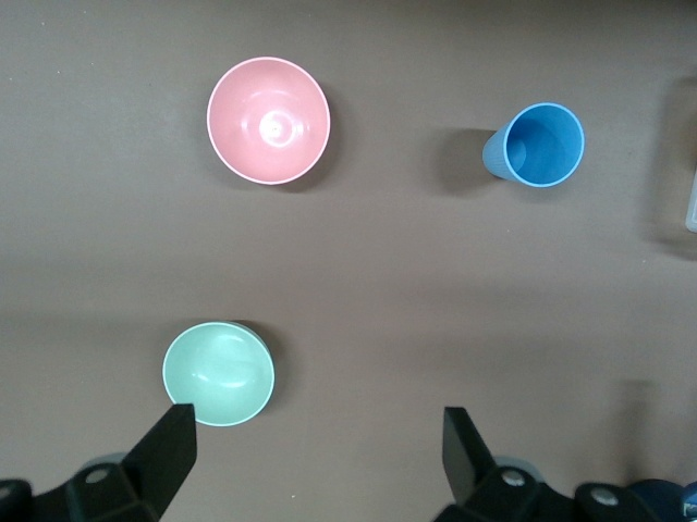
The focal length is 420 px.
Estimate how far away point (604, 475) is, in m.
0.599
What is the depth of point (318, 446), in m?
0.585
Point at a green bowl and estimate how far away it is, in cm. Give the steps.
Location: (219, 364)
Endpoints: (162, 374), (273, 374)
Size in the image = 273 - 162 = 111 px
True size ≈ 13.4 cm
Distance = focal length · true size / size in the image = 420 · 13.4 / 111 = 50.7 cm
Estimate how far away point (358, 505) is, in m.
0.600
